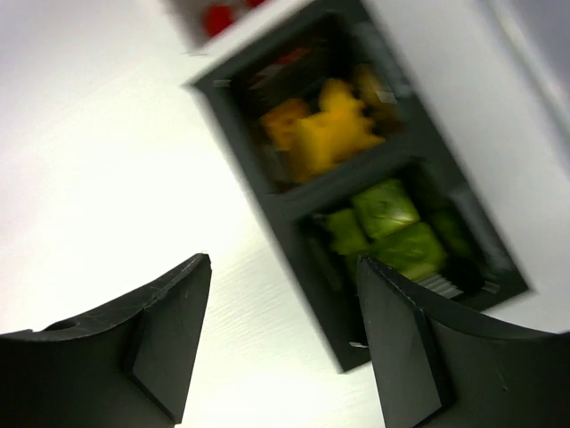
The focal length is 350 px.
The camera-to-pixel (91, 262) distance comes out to 368 millimeters.
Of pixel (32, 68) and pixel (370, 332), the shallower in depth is pixel (370, 332).
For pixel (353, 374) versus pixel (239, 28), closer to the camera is pixel (239, 28).
